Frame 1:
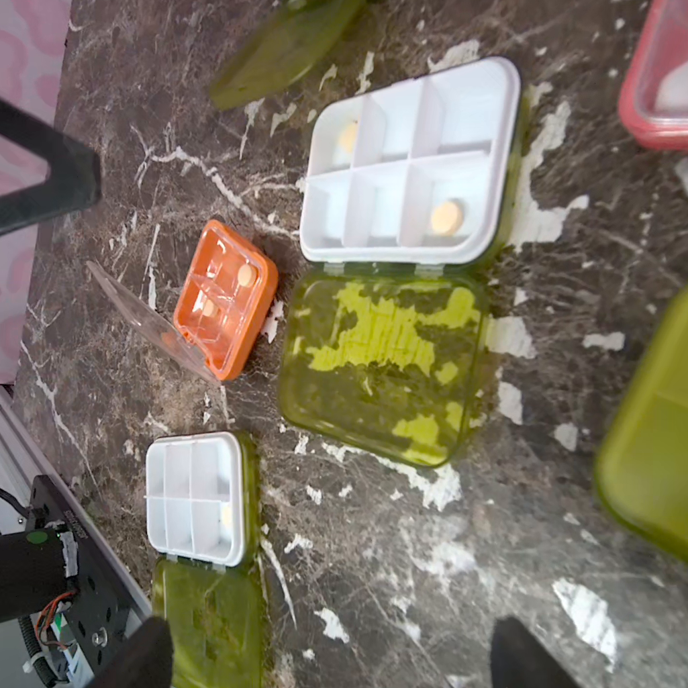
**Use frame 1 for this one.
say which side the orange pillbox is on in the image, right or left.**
left

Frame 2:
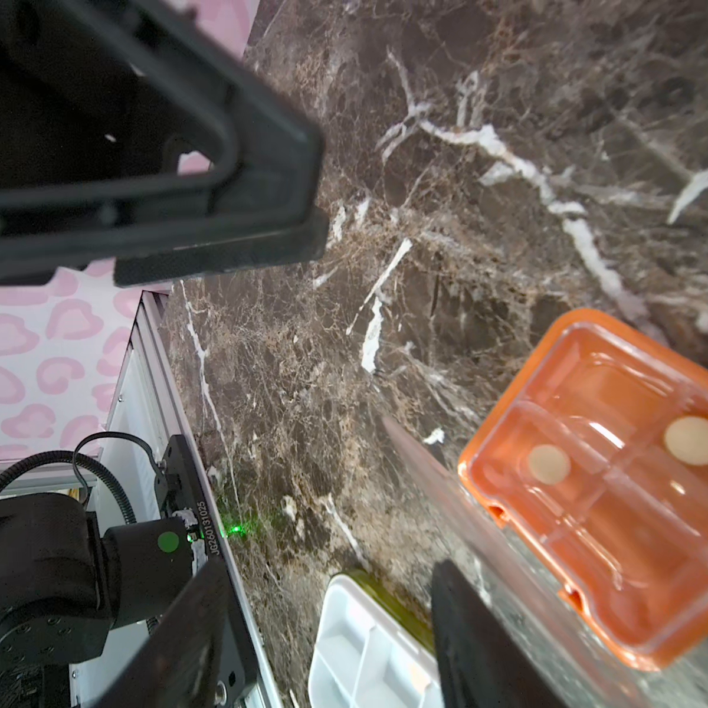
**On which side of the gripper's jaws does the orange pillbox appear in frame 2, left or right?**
right

